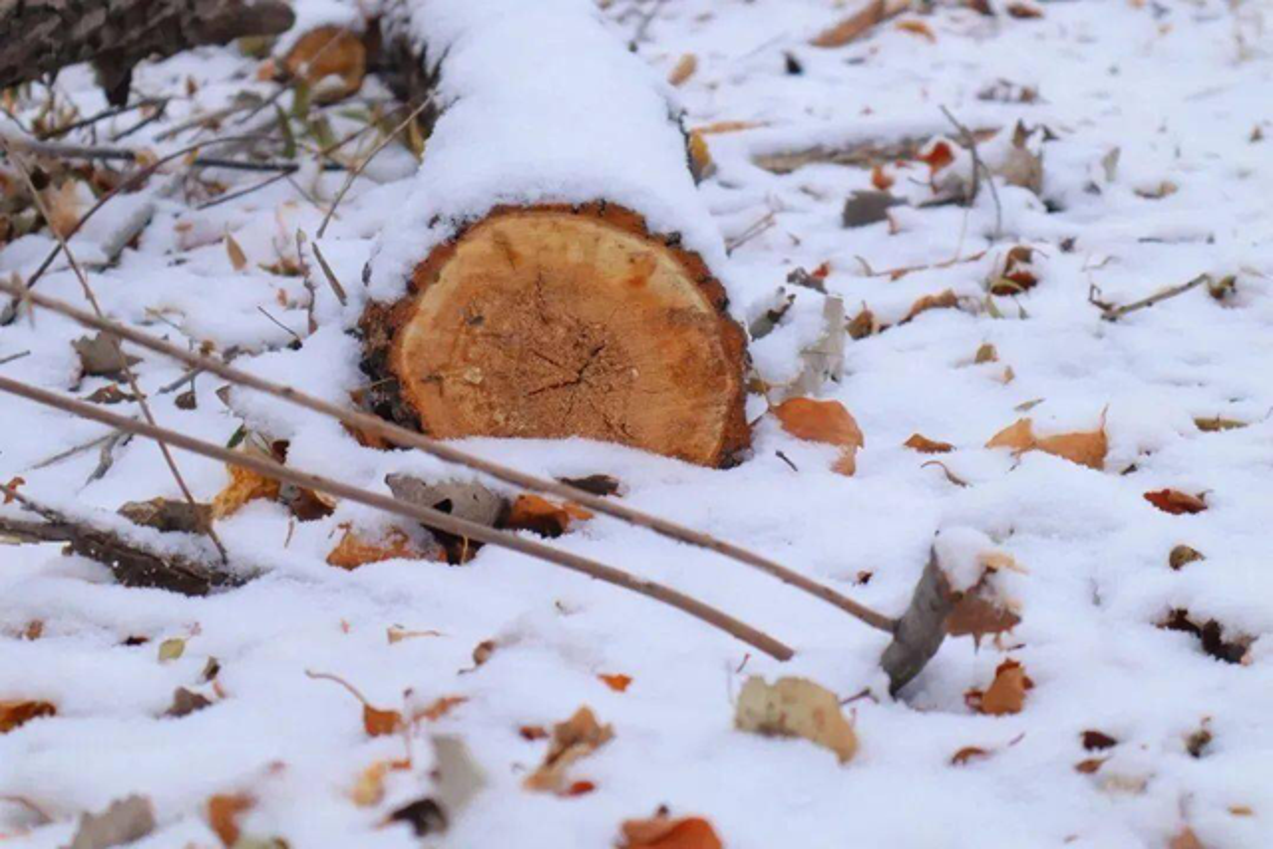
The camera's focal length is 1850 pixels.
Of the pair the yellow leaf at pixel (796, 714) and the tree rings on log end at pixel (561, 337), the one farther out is the tree rings on log end.
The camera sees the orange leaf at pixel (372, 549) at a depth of 1.073 meters.
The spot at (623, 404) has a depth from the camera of 1.167 meters.
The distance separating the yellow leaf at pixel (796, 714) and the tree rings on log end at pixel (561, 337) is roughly 0.338 meters.
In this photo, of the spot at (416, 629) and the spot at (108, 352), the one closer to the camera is the spot at (416, 629).
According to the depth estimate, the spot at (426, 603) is 1.017 meters from the camera.
